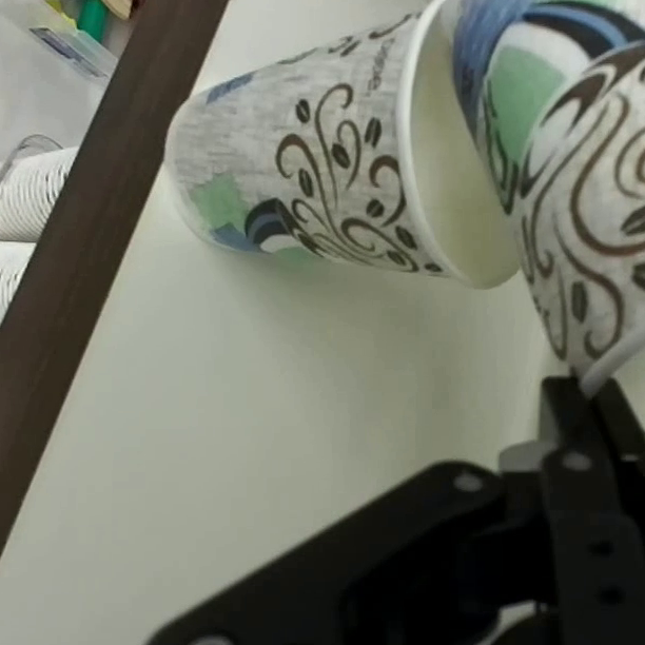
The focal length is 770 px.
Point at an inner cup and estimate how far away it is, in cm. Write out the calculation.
Position in the image: (448, 188)
Endpoints: (412, 44), (476, 287)
Span in pixels = sqrt((476 - 412)^2 + (287 - 44)^2) = 251 px
Physical span: about 6.9 cm
Distance from the camera = focal length * physical span / span in pixels = 770 * 6.9 / 251 = 21.2 cm
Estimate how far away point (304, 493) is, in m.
0.338
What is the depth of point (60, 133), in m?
0.937
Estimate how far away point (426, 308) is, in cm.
41.2
